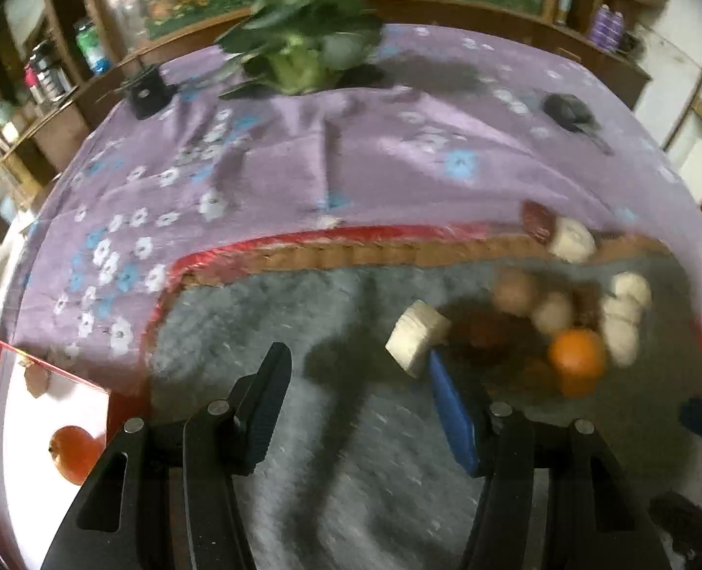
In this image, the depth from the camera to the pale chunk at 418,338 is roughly 11.2 centimetres.
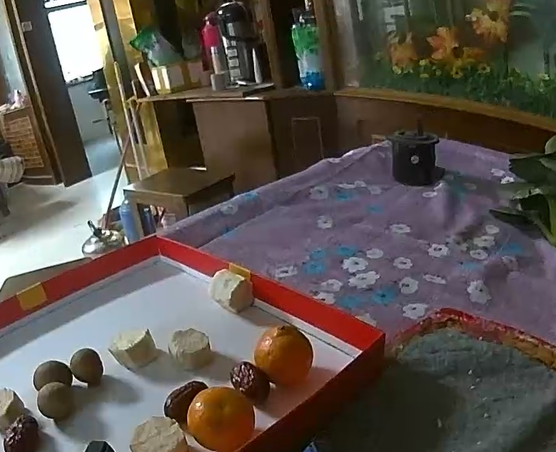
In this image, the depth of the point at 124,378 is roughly 25.3 centimetres.
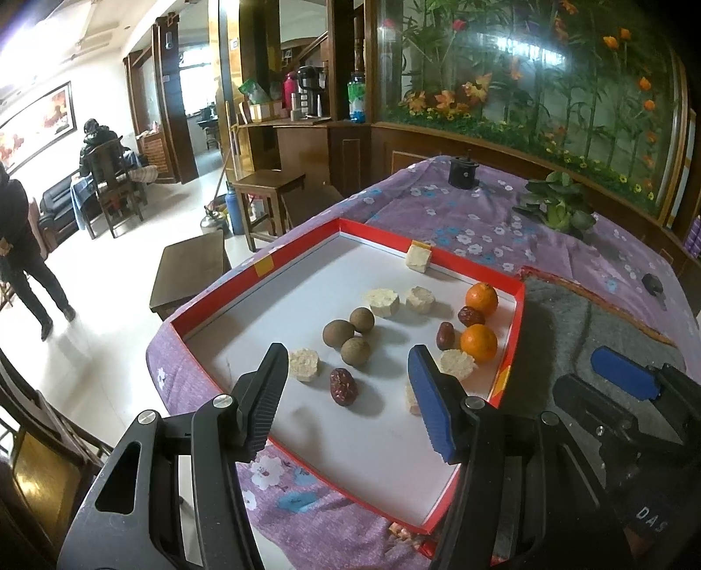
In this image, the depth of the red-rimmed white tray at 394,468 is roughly 14.5 centimetres.
